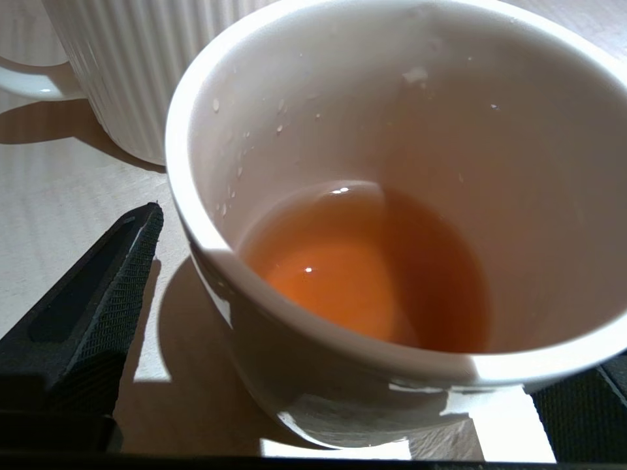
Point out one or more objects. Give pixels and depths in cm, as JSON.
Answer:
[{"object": "cup", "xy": [418, 216], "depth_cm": 13.4}, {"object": "ribbed mug", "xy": [125, 64], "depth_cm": 14.8}]

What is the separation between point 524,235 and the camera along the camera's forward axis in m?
0.106

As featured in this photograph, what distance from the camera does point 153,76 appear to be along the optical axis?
14.9cm

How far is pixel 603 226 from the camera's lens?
0.282ft

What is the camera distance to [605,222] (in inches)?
3.39

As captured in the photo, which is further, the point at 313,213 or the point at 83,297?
the point at 313,213

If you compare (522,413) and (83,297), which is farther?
(522,413)

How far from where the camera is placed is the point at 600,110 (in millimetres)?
88

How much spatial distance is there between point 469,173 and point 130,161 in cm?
14.3

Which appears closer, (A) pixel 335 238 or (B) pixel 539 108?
(B) pixel 539 108

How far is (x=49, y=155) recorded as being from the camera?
0.185 meters

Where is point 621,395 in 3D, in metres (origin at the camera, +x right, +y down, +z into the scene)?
(0.051, 0.027, 0.074)

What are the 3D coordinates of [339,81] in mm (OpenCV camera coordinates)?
(6, -39, 110)

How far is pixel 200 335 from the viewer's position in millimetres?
147

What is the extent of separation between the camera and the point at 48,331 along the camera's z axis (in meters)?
0.072

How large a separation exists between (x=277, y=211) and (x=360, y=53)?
5.2cm

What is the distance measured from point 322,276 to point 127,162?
109mm

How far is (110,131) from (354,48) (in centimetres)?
12.6
